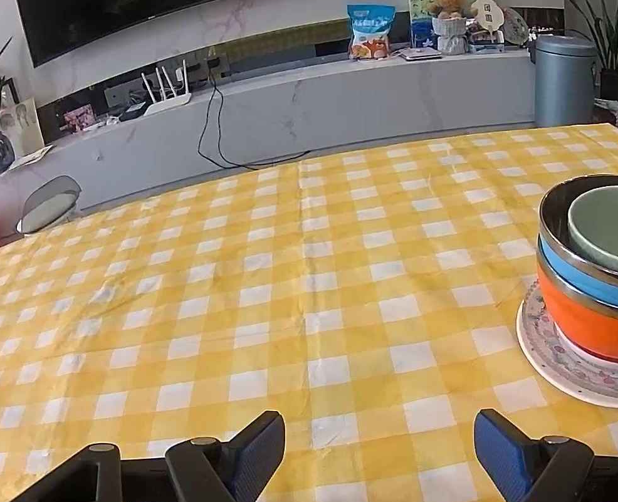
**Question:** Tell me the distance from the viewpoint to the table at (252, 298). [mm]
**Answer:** I'd estimate 449 mm.

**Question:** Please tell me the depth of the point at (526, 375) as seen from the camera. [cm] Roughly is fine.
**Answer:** I'd say 28 cm.

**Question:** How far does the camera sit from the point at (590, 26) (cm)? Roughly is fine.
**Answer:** That's 169 cm.

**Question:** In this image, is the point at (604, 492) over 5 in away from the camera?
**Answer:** No.

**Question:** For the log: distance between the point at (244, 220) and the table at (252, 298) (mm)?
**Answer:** 165 mm or so.

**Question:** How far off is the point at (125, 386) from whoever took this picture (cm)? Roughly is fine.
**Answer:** Estimated at 38 cm.

